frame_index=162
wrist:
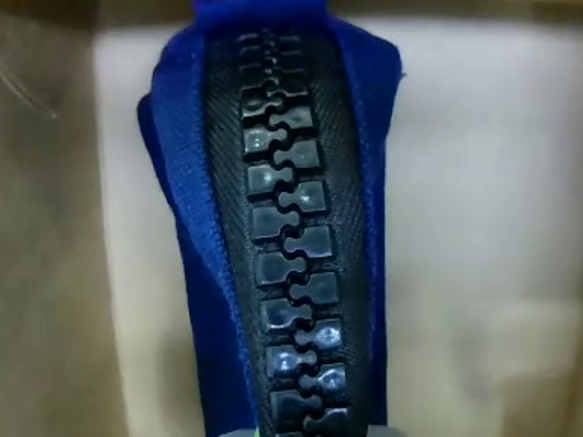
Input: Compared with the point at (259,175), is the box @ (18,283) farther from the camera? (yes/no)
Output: yes
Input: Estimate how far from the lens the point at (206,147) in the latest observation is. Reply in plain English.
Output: That's 100 millimeters.
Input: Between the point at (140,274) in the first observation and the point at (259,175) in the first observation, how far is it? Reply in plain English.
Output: Straight line: 122 millimeters.
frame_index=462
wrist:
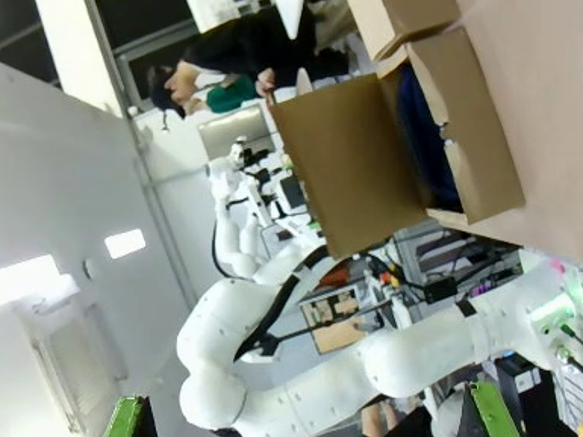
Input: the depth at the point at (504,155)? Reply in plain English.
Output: 667 millimeters from the camera.
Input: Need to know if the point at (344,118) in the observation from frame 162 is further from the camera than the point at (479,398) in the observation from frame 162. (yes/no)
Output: no
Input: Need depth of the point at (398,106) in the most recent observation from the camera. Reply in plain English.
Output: Roughly 775 millimeters from the viewpoint.
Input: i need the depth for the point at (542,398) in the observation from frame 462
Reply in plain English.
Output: 2162 millimeters or so.
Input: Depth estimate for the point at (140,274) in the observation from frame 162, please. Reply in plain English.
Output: It's 201 millimeters away.
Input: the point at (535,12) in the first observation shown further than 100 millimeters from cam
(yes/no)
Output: yes
